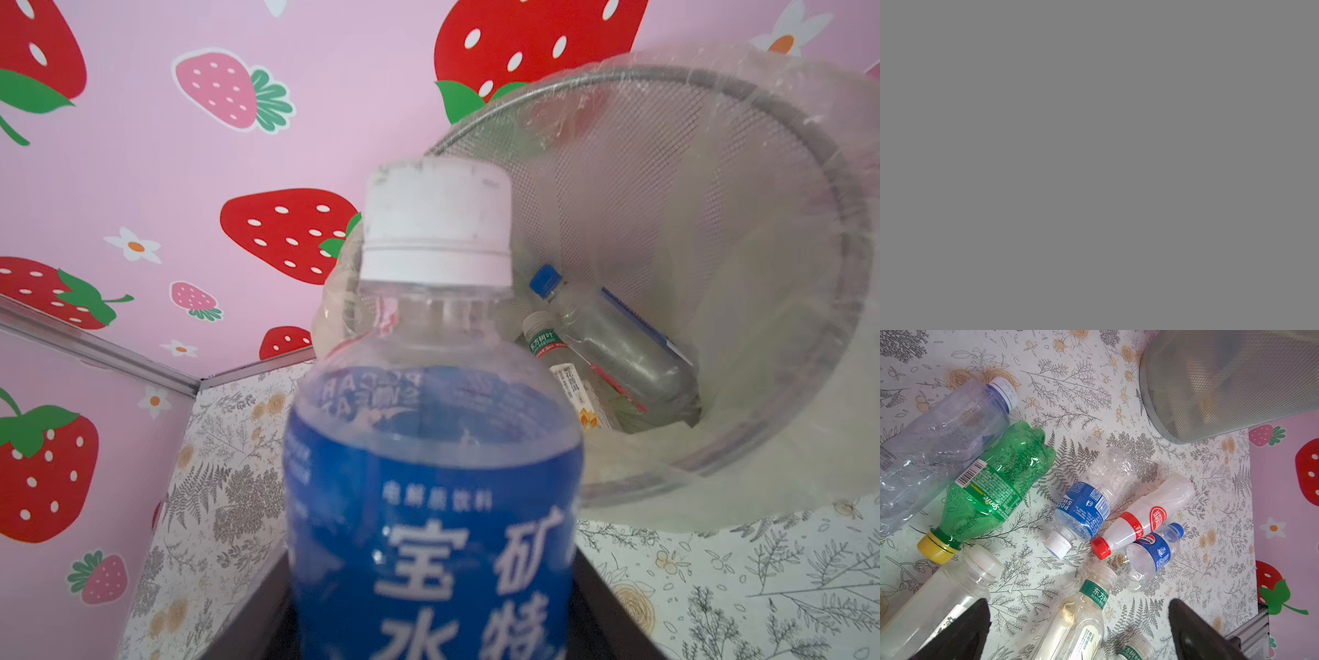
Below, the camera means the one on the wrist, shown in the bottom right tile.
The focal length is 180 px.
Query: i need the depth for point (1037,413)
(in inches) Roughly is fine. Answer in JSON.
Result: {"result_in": 10}
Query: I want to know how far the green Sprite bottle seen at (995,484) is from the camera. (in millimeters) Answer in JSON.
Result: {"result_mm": 169}
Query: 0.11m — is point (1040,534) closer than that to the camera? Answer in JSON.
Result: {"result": false}
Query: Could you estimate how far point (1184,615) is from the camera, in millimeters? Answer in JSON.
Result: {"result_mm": 83}
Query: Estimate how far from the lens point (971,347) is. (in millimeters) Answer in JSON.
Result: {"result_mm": 219}
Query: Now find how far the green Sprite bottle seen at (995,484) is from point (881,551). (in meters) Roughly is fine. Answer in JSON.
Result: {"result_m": 0.13}
